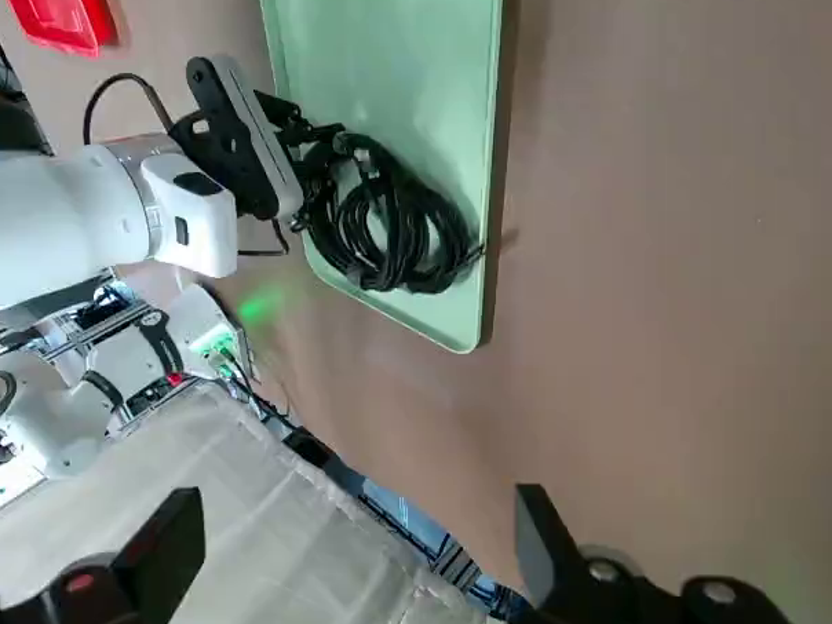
* **gap fingertips the pale green tray at 391,65:** 0.390 metres
